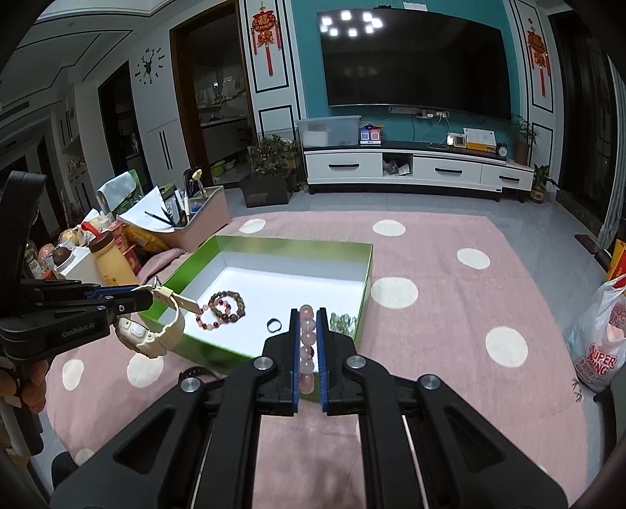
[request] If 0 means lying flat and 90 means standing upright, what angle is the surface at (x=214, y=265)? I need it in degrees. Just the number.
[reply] 89
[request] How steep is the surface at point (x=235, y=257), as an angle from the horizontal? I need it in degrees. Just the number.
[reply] 89
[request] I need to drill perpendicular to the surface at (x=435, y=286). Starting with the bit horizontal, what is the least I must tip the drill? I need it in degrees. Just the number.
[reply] 90
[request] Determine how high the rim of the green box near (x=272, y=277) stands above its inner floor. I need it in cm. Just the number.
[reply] 6.9
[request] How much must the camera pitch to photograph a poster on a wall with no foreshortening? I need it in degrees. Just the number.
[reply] 34
